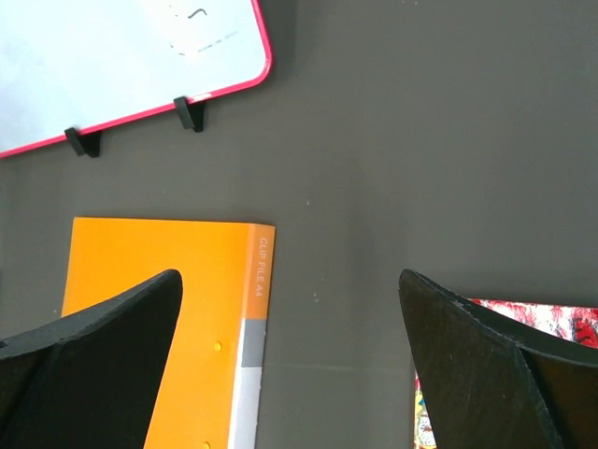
**Which of these two is further from the camera: the point at (508, 311), the point at (294, 203)?**
The point at (294, 203)

**Which of these two is further from the camera: the point at (111, 182), the point at (77, 374)?**
The point at (111, 182)

**Which of these two is further from the camera: the point at (273, 372), the point at (36, 283)?**
The point at (36, 283)

**the depth at the point at (207, 34)?**
12.9 inches

**How far are the point at (508, 311) and the point at (207, 34) from each other?**
13.3 inches

